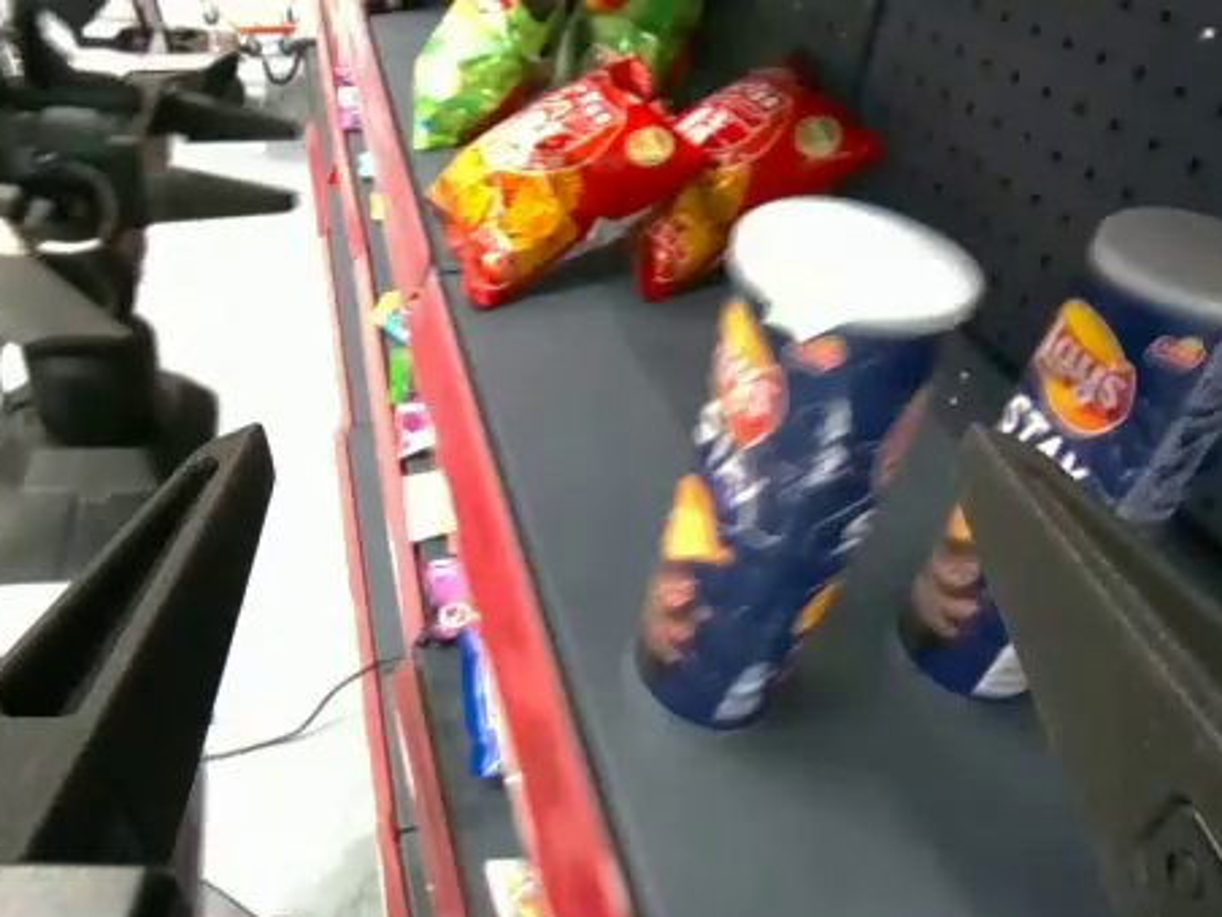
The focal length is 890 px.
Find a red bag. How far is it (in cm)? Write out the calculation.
Position in the image: (788, 144)
Opposite edges: (639, 230), (830, 103)
Span in the image = √((830 − 639)² + (230 − 103)²) = 229 px
Physical span ≈ 16.9 cm
Depth = focal length × physical span ÷ span in the image = 890 × 16.9 ÷ 229 = 65.7 cm
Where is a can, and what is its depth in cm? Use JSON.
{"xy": [858, 285], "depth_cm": 24.0}
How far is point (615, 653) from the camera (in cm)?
40.1
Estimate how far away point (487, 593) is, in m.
0.443
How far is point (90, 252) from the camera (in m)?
0.486
